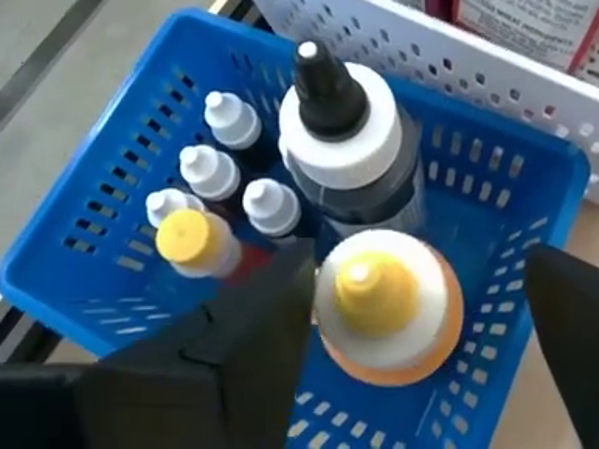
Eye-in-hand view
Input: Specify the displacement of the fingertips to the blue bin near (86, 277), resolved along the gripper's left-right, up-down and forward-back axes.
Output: left: 11 cm; down: 4 cm; forward: 6 cm
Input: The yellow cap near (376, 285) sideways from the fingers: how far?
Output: left: 1 cm
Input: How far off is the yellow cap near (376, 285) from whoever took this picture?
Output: 10 cm
